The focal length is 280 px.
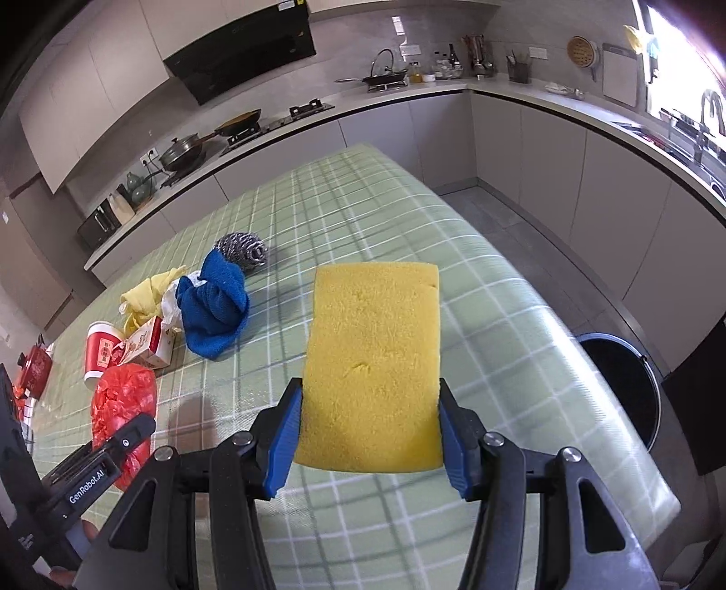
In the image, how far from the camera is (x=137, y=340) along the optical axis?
0.812 feet

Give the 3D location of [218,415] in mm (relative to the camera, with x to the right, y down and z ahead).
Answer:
(-122, 84, 199)

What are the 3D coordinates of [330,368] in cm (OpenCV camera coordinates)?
(-1.5, 2.3, 11.5)

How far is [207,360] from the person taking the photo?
0.24 m

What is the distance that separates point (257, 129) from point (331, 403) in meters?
1.90

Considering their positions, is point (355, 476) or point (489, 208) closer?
point (355, 476)

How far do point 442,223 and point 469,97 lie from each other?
173.1 centimetres

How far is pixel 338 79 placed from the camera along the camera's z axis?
4.757 ft

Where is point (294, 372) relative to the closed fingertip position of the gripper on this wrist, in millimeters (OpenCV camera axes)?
(-56, 9, 78)

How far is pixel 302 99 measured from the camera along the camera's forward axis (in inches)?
59.43

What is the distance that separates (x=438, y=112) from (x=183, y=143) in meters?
1.63

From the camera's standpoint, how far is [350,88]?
1.53 meters

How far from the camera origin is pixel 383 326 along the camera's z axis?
125 mm

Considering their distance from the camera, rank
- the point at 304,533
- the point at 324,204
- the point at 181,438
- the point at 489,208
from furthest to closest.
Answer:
the point at 489,208 → the point at 324,204 → the point at 181,438 → the point at 304,533

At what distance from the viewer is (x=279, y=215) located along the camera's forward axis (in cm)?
38.2

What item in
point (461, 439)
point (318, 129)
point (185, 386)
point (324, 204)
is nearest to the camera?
point (461, 439)

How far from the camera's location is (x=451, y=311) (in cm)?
20.6

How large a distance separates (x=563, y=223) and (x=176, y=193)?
221.3cm

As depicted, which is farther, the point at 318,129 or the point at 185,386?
the point at 318,129

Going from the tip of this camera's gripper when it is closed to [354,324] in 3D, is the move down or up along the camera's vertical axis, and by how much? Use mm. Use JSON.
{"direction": "up", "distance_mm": 32}

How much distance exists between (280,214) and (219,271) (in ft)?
0.64

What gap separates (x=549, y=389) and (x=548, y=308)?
0.07 m

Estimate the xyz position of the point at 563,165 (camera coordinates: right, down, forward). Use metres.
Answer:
(0.941, -0.705, 0.936)

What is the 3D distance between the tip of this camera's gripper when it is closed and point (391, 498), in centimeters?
7.4

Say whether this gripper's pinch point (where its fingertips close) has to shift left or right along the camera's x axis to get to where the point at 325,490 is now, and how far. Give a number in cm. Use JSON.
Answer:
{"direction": "left", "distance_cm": 2.6}

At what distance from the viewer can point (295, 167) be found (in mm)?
1420

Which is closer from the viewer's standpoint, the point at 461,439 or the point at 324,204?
the point at 461,439
